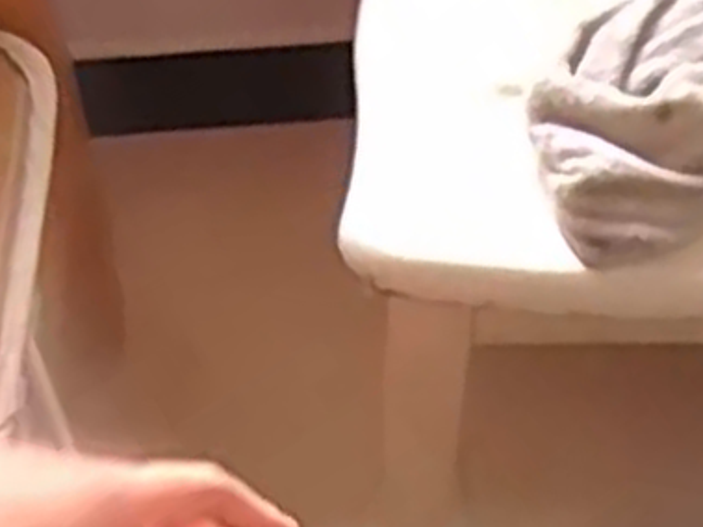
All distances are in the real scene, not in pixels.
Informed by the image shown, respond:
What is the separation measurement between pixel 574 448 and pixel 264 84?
0.577 metres

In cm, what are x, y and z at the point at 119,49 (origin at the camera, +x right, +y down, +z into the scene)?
(-22.8, -21.1, 131.8)

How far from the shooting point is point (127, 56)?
1324mm

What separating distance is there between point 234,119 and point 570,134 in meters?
0.783

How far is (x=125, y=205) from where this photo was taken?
1.192m

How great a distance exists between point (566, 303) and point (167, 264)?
0.522 m

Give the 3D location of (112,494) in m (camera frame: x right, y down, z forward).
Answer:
(-0.073, 0.071, 0.421)

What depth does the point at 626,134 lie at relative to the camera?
64.2cm

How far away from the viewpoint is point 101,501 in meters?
0.419

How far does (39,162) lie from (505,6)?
30.1 centimetres

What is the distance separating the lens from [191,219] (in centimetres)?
116.0

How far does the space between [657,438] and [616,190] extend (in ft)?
1.126

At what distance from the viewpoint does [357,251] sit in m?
0.675

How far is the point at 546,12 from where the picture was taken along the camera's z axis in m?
0.806

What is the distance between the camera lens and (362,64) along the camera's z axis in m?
0.766

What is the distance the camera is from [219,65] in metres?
1.350

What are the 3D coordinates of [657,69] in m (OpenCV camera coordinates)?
(0.154, -0.097, 0.666)

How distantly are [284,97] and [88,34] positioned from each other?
20.7cm
